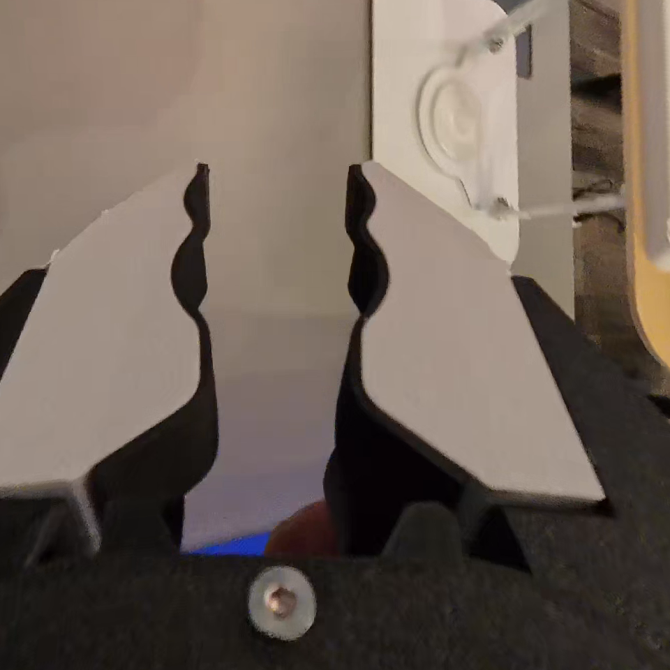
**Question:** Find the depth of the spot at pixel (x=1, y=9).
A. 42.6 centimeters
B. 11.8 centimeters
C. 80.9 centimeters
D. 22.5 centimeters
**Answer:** D

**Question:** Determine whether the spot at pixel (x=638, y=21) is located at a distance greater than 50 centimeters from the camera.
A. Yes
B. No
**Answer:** B

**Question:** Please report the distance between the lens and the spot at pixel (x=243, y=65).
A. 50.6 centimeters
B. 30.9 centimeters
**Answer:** B

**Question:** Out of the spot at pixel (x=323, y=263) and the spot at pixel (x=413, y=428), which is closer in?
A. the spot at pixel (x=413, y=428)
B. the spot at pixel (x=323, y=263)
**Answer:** A

